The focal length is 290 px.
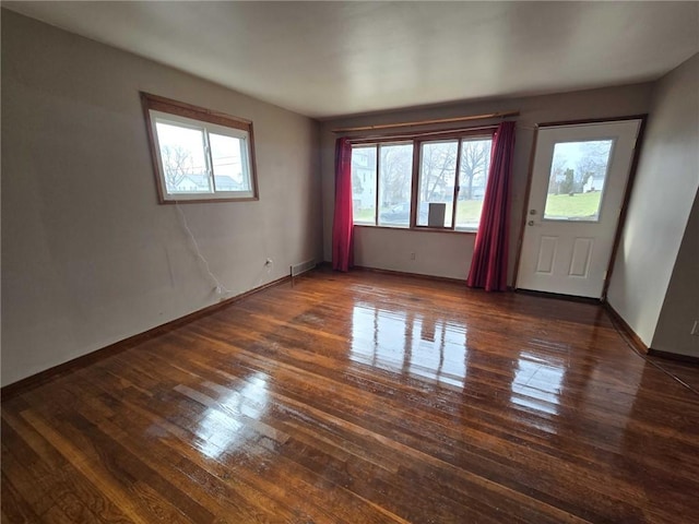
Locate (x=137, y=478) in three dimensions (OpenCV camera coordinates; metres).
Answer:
(-0.99, 1.01, 1.37)

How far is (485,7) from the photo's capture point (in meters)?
1.70

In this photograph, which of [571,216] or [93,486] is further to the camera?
[571,216]

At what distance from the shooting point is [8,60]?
5.82 ft

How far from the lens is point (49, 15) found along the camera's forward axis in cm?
182

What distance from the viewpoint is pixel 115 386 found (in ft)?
6.63

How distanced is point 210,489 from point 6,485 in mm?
931

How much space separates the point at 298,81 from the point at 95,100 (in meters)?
1.66

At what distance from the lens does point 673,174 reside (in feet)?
7.98

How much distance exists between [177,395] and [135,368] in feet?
1.88

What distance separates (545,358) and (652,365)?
78 centimetres

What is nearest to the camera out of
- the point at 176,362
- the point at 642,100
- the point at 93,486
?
the point at 93,486

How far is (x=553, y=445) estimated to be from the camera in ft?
5.10

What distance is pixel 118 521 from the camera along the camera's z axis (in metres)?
1.20

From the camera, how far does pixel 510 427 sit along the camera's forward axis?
65.9 inches

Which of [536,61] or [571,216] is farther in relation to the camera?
[571,216]

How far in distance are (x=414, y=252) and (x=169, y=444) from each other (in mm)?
3660

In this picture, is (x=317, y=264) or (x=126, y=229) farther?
(x=317, y=264)

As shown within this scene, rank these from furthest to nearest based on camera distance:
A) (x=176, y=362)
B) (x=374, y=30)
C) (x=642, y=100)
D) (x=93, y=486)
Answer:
1. (x=642, y=100)
2. (x=176, y=362)
3. (x=374, y=30)
4. (x=93, y=486)

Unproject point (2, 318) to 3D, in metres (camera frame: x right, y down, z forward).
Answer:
(-2.20, 0.36, 1.86)

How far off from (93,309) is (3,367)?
555mm

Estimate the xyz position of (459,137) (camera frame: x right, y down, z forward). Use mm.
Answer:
(1431, -1630, 3832)

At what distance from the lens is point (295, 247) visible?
456 centimetres
